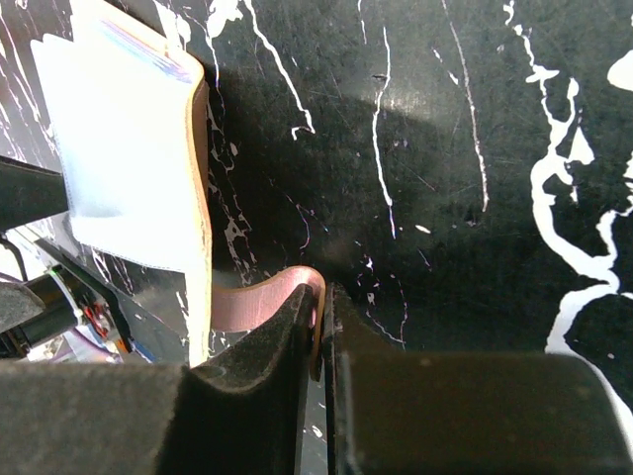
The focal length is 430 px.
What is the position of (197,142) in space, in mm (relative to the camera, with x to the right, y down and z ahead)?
(-43, -34, 158)

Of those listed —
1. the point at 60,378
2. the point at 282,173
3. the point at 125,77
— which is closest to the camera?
the point at 60,378

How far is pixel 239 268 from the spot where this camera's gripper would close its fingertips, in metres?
0.058

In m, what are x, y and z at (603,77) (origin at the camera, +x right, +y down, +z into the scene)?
(0.050, -0.028, 0.072)

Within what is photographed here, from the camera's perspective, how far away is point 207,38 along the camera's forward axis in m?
0.143

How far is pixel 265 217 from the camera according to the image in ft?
0.536

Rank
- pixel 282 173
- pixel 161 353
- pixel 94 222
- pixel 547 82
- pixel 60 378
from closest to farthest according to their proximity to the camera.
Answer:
1. pixel 60 378
2. pixel 547 82
3. pixel 282 173
4. pixel 94 222
5. pixel 161 353

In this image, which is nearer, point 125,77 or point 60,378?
point 60,378

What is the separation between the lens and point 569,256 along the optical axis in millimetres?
89

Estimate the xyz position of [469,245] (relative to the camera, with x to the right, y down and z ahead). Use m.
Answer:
(0.038, 0.002, 0.105)

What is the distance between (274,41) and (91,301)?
1.293 ft

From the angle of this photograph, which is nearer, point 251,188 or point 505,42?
point 505,42

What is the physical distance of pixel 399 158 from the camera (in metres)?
0.110

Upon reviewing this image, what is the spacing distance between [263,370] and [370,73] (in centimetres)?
7.4

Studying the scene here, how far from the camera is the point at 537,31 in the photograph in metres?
0.076

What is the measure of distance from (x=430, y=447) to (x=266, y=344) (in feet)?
0.211

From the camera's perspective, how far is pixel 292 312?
113 millimetres

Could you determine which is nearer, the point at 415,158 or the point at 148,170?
the point at 415,158

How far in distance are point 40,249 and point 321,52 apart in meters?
0.506

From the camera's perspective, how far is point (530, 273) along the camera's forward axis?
97 millimetres

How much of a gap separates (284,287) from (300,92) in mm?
75

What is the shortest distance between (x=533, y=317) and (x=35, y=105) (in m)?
0.331

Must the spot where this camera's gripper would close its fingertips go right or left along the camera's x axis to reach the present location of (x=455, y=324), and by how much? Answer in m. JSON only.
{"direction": "right", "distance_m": 0.039}

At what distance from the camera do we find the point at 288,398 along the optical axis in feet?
0.295

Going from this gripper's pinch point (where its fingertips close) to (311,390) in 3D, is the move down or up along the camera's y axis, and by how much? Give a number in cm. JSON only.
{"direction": "down", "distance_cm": 5.2}

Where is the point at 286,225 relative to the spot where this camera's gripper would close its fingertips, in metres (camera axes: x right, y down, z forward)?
(-0.011, -0.024, 0.007)

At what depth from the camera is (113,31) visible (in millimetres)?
169
